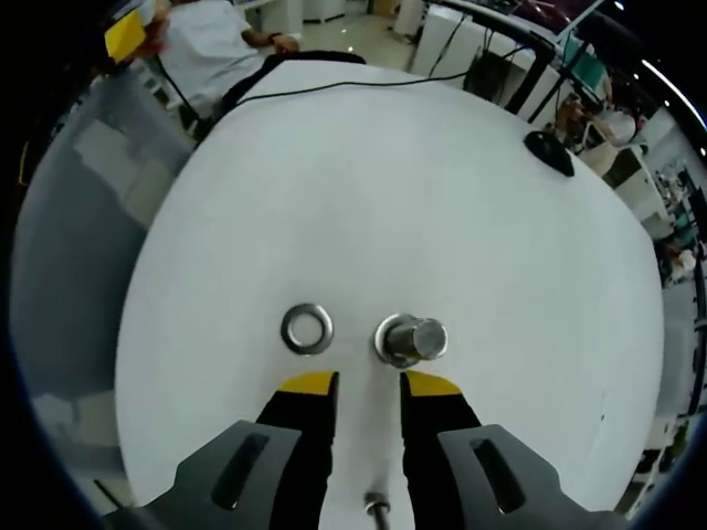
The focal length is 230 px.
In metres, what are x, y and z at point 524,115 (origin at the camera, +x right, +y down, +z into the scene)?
(1.252, -1.190, 1.178)

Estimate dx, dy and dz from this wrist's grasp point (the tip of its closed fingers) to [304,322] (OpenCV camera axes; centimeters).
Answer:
(-4.3, -2.6, 2.7)

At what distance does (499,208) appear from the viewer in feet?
0.66

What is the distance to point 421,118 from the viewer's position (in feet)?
0.76

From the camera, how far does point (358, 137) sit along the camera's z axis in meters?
0.21

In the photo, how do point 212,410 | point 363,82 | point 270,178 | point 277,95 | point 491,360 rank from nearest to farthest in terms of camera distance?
point 212,410, point 491,360, point 270,178, point 277,95, point 363,82

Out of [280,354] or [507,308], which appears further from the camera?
[507,308]

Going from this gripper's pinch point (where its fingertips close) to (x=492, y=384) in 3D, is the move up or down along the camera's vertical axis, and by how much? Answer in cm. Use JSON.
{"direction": "down", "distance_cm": 2.9}

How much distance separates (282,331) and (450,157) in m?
0.23

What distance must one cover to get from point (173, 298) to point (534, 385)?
0.32m

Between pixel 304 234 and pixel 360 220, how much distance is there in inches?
1.77

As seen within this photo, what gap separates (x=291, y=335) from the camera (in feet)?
0.49

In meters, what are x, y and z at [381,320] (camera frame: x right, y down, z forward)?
(0.014, 0.035, 0.158)

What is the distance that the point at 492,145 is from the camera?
0.767 feet

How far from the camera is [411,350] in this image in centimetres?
9.7

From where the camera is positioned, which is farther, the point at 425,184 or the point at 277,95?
the point at 277,95

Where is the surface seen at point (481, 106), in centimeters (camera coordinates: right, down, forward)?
(18.8, -25.7, 26.7)

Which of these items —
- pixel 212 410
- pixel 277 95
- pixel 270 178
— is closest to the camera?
pixel 212 410

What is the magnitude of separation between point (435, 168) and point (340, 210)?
10.6 cm

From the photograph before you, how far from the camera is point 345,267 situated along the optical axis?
0.17 metres

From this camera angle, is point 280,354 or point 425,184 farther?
point 425,184

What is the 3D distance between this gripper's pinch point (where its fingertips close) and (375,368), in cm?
2.3

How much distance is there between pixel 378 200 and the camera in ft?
0.61

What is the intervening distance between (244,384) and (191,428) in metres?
0.07

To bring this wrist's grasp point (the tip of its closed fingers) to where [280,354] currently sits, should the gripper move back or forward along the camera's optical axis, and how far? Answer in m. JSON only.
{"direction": "forward", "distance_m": 0.019}

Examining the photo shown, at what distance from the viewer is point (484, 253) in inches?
7.16

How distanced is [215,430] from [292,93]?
36.6 cm
